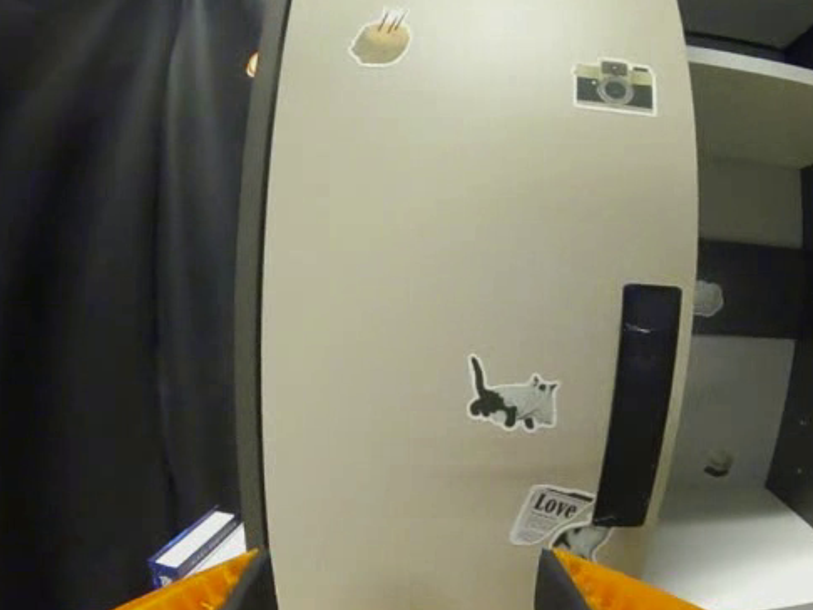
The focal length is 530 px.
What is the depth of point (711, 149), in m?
0.487
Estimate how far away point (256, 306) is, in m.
0.314
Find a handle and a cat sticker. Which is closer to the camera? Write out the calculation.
Handle: at (651, 311), depth ≈ 23.8 cm
Cat sticker: at (517, 406), depth ≈ 29.4 cm
Comparison: 23.8 < 29.4
Closer: handle
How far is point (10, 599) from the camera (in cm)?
46.8
